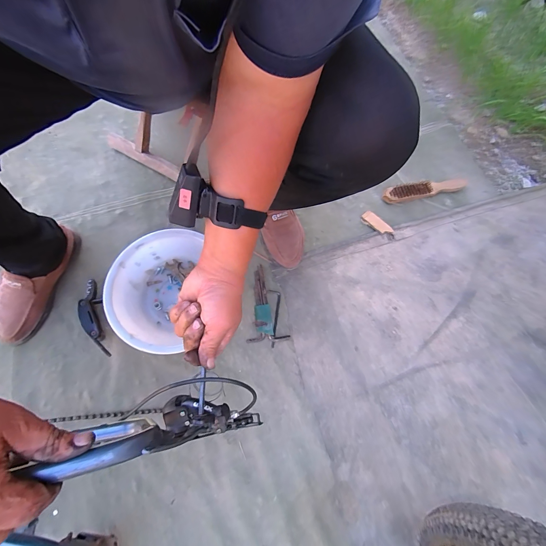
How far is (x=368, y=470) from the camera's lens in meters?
0.560

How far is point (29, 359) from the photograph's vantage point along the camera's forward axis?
576 mm

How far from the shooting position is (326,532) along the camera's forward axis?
0.527 metres

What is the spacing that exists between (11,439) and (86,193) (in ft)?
2.075

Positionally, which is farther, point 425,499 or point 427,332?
point 427,332

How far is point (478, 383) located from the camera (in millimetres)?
618

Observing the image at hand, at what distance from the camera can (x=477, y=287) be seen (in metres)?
0.693

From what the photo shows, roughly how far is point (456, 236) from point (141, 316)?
2.641 ft

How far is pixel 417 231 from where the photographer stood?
0.751 m

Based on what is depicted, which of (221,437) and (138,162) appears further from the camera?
(138,162)

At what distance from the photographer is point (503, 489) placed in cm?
55.5

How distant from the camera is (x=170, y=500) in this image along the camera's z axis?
1.731 ft

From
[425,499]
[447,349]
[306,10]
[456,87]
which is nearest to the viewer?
[306,10]

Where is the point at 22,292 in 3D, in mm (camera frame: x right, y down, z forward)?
(-493, 35, 549)

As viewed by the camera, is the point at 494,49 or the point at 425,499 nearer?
the point at 425,499

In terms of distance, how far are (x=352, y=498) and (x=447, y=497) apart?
0.602 ft

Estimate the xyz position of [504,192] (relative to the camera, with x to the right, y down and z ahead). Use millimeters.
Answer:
(676, -238, 809)

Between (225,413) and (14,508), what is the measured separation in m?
0.201

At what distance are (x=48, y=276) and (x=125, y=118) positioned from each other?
464 mm

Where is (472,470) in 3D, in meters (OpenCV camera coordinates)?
(0.392, 0.385, 0.570)

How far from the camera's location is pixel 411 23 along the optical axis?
1.061 m

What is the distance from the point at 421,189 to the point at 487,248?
228 mm

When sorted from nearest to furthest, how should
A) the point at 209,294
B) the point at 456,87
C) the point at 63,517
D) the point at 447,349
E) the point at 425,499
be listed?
the point at 209,294 → the point at 63,517 → the point at 425,499 → the point at 447,349 → the point at 456,87
